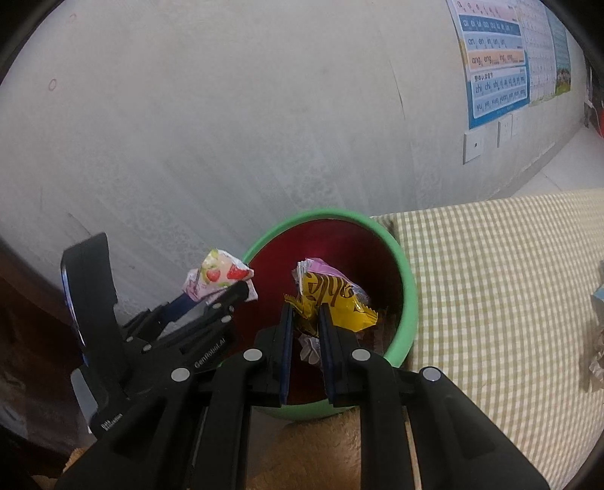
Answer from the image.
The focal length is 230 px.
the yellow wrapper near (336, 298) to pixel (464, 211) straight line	8.8 inches.
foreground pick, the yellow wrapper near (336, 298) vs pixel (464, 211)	The yellow wrapper near (336, 298).
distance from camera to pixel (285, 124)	11.7 inches.
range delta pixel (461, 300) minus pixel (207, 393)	5.0 inches.
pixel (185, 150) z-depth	10.8 inches.
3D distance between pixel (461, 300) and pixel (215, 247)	15.7 inches.
